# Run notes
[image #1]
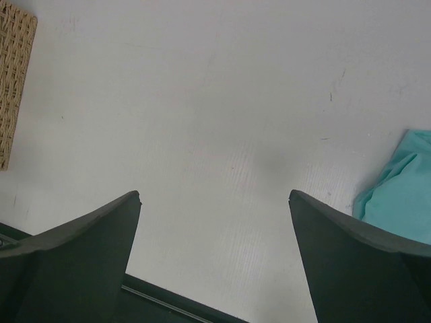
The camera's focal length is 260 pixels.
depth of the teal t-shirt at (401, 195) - 36 cm
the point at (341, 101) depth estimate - 42 cm
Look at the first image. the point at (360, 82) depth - 42 cm
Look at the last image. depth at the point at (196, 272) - 49 cm
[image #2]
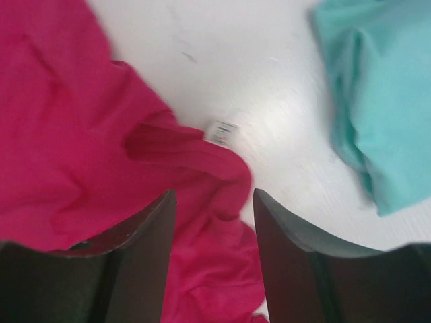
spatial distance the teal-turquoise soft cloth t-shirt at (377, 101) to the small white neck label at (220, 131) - 14 cm
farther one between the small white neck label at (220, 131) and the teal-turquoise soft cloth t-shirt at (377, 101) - the small white neck label
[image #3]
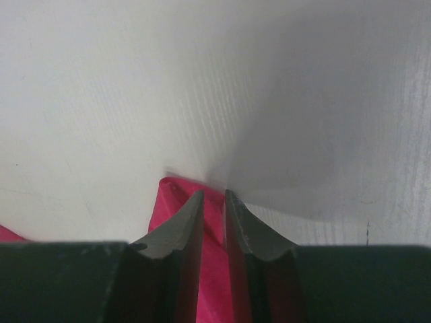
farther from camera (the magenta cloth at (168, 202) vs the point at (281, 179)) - the magenta cloth at (168, 202)
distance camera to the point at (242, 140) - 13 cm
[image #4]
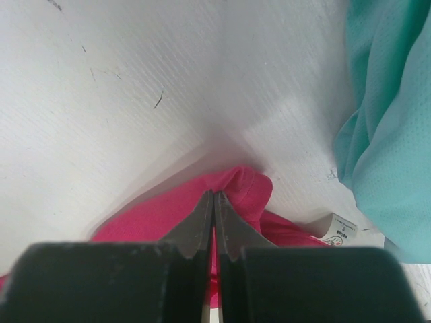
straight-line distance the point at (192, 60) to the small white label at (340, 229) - 16 cm
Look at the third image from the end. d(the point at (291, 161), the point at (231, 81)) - 10 cm
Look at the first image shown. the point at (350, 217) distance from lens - 10 cm
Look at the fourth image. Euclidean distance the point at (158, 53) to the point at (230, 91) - 4 cm
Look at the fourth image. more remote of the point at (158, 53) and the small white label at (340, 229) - the small white label at (340, 229)
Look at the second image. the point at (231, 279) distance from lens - 29 cm
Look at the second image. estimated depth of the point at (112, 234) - 8 cm
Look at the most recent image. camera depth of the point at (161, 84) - 14 cm
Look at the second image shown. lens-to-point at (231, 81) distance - 26 cm
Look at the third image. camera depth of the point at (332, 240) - 13 cm
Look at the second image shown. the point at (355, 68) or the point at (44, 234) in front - the point at (355, 68)
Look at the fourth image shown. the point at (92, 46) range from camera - 14 cm
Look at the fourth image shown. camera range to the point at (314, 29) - 11 cm
